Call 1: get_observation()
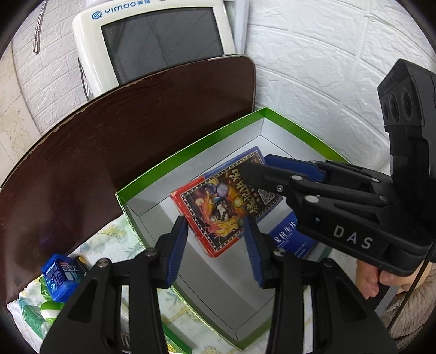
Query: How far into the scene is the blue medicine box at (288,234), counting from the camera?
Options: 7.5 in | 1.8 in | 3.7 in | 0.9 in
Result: 7.5 in
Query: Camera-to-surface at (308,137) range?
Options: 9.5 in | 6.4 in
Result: 9.5 in
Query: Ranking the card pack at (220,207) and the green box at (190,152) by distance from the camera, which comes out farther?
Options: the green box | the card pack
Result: the green box
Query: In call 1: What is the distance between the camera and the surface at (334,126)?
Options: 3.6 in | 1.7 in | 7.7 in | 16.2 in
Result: 7.7 in
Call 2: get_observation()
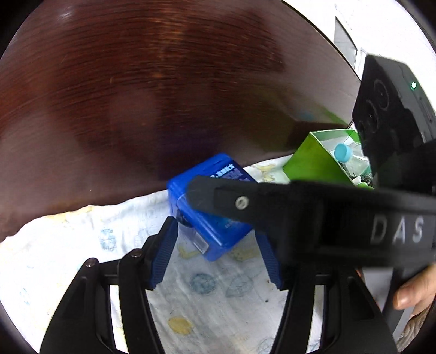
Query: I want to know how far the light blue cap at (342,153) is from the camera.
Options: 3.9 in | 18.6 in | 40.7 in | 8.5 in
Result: 8.5 in
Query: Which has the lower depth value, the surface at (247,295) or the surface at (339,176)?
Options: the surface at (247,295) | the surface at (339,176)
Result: the surface at (247,295)
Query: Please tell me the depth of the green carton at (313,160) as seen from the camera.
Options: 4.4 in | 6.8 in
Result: 6.8 in
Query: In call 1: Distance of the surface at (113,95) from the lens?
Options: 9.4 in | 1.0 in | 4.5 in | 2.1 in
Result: 4.5 in
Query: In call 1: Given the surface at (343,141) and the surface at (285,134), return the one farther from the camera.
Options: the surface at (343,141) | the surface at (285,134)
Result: the surface at (285,134)
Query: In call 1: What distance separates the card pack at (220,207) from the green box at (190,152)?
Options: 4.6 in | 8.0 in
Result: 4.6 in
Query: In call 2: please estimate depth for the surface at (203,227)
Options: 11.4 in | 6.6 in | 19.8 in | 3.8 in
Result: 3.8 in
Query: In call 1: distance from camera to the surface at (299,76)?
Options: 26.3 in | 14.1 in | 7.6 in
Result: 7.6 in
